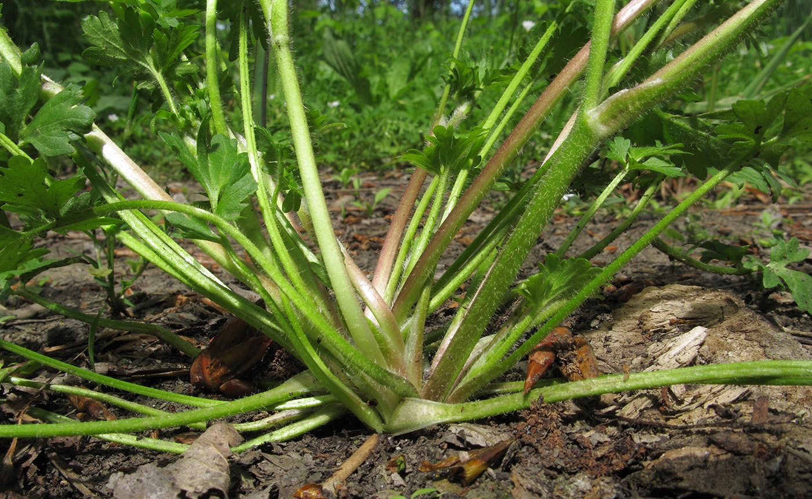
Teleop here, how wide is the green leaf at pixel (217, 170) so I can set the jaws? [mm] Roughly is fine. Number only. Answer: 30
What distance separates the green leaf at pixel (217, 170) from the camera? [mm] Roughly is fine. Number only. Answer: 213
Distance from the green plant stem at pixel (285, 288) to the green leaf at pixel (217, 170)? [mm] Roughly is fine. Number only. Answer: 44
